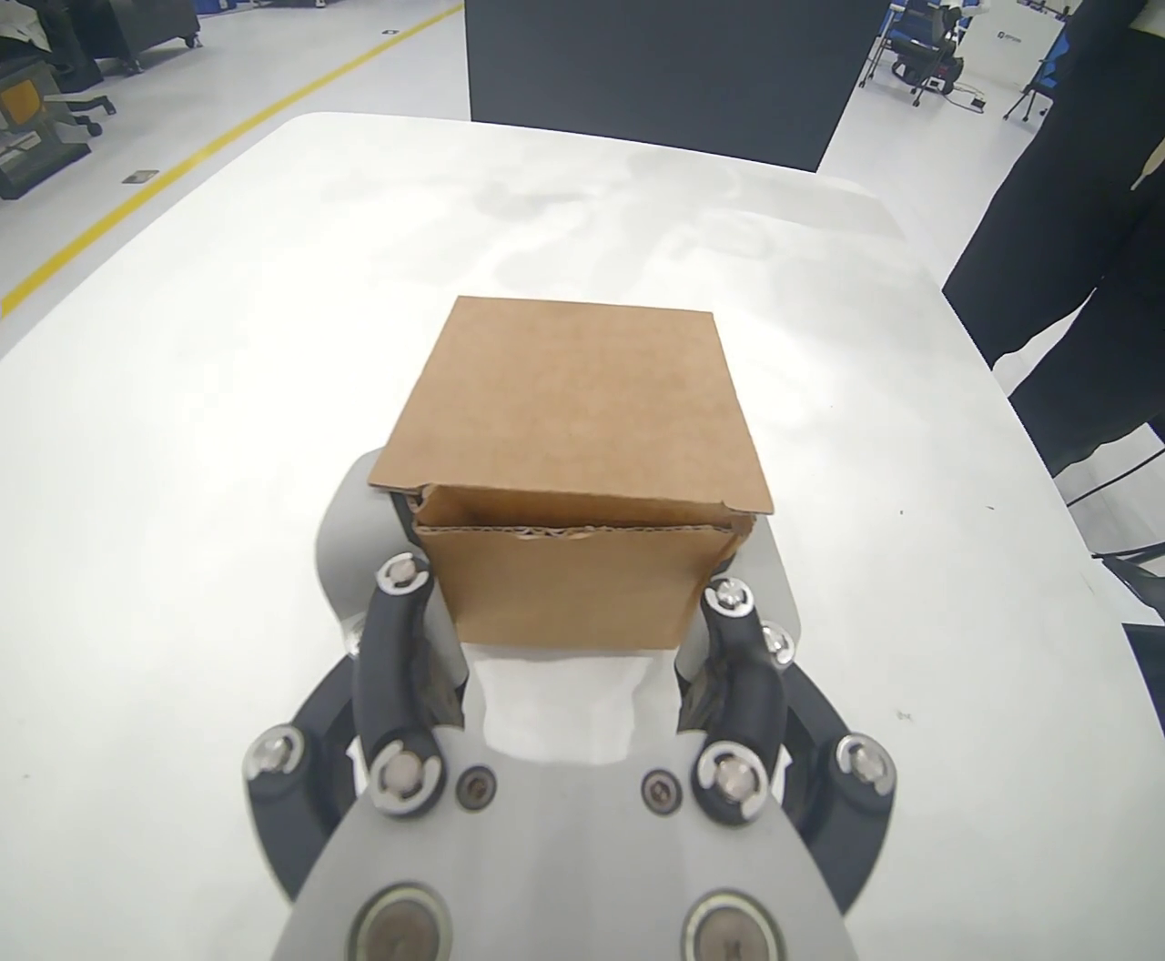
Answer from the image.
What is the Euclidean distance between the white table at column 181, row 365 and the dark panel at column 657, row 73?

About 968 mm.

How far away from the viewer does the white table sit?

About 222 mm.

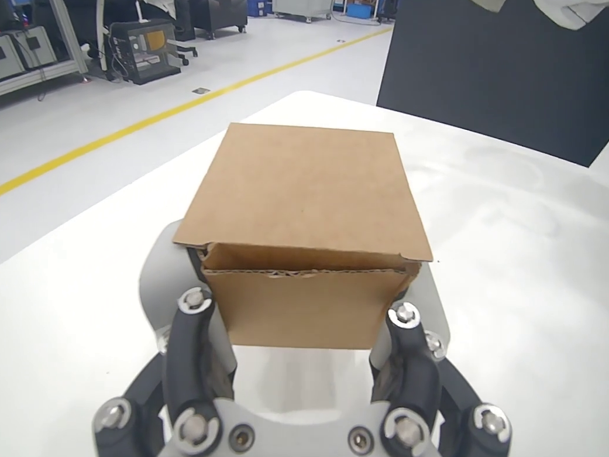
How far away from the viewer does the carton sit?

About 94 mm.

